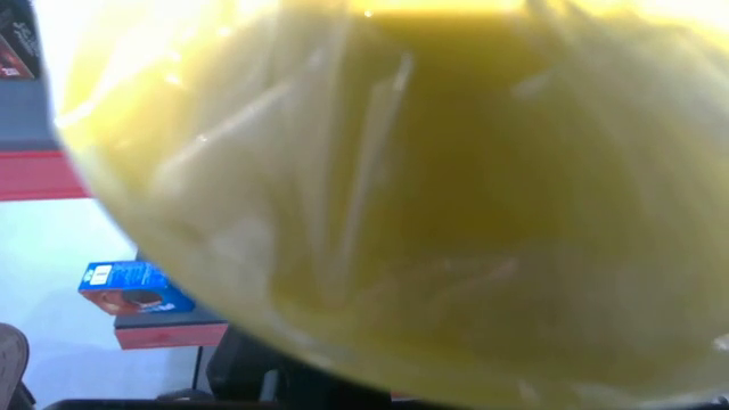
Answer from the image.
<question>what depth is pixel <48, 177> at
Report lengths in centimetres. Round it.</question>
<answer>~28 cm</answer>
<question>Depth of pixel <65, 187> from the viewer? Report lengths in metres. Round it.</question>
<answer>~0.29 m</answer>
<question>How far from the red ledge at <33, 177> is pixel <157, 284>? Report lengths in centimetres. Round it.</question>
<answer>~31 cm</answer>
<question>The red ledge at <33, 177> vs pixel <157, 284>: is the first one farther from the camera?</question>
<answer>No</answer>
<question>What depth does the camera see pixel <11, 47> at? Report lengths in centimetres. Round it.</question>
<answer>~30 cm</answer>
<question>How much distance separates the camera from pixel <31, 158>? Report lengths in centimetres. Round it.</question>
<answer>~27 cm</answer>
